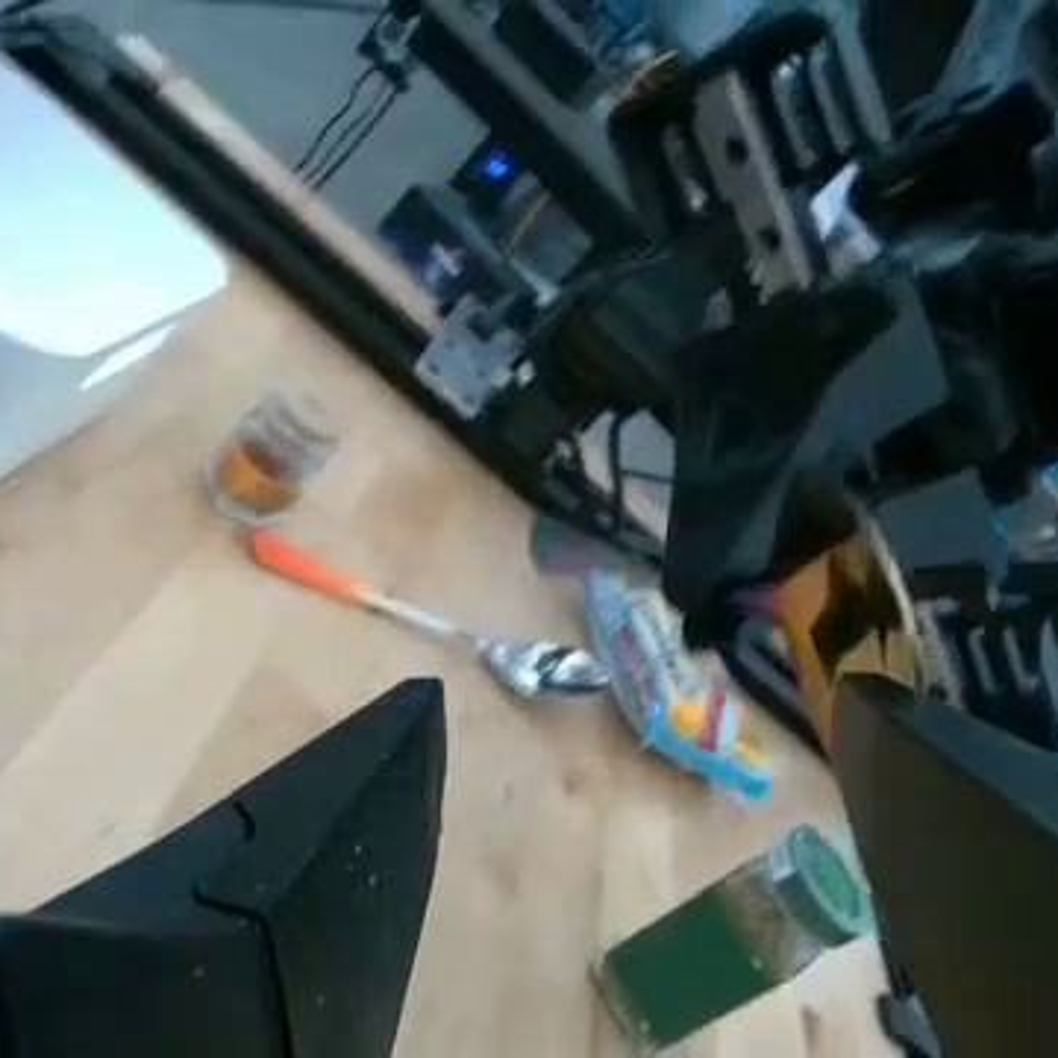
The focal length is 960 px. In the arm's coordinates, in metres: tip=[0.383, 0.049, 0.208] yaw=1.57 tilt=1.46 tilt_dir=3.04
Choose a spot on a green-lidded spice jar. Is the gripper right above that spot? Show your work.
Green-lidded spice jar: pixel (730, 944)
Spot straight below the gripper: below the image
Offset right in the image ≈ 0.199 m
Offset up in the image ≈ 0.152 m
Image right, in the arm's axes = (cos(yaw), sin(yaw)) = (cos(1.57), sin(1.57)) = (0.001, 1.000)
Image up, in the arm's axes = (-sin(yaw), cos(yaw)) = (-1.000, 0.001)
Move = offset right × image right + offset up × image up = 0.199 × (0.001, 1.000) + 0.152 × (-1.000, 0.001) = (-0.152, 0.199) m
Target = tip + move = (0.383, 0.049) + (-0.152, 0.199) = (0.231, 0.248) m
Distance to move = √((-0.152)² + 0.199²) = 0.250 m
Lined up (within 0.02 m)? 0.250 ≥ 0.02, so no
